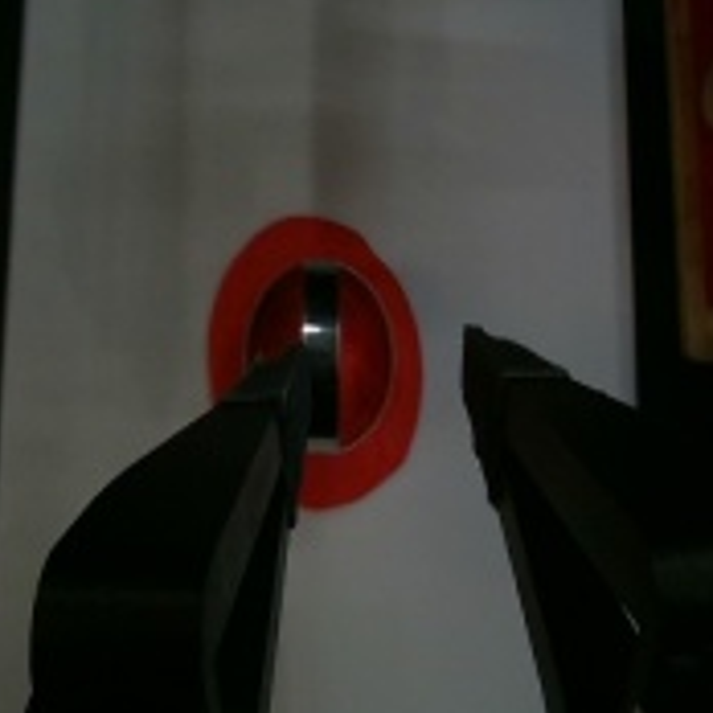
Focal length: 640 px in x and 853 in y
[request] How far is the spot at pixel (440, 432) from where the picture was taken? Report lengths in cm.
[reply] 27.7 centimeters
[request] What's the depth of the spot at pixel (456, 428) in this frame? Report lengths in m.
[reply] 0.278 meters
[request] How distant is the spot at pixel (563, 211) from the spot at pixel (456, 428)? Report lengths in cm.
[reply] 8.8 centimeters
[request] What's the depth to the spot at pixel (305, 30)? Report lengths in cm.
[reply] 28.2 centimeters
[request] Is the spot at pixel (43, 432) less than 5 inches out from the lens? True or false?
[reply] False
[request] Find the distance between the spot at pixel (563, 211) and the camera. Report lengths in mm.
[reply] 286 millimeters
